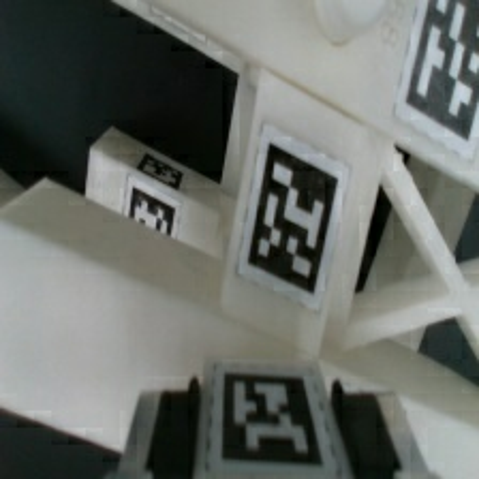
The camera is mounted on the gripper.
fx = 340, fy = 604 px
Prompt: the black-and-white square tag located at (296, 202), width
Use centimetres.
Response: 2.5 cm

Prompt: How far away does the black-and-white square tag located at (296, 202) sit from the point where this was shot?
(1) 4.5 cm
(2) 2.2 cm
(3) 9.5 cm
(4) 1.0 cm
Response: (3)

